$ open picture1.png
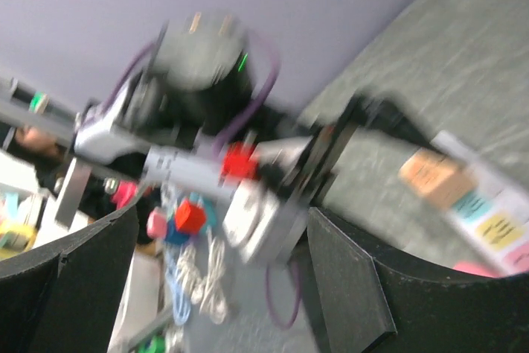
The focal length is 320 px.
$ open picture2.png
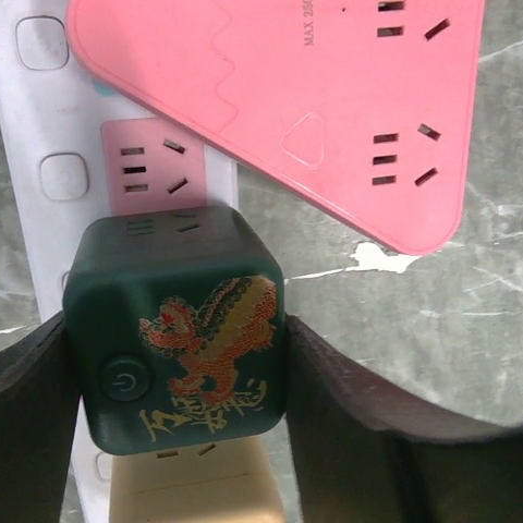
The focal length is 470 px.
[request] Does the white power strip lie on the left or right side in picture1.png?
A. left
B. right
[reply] B.
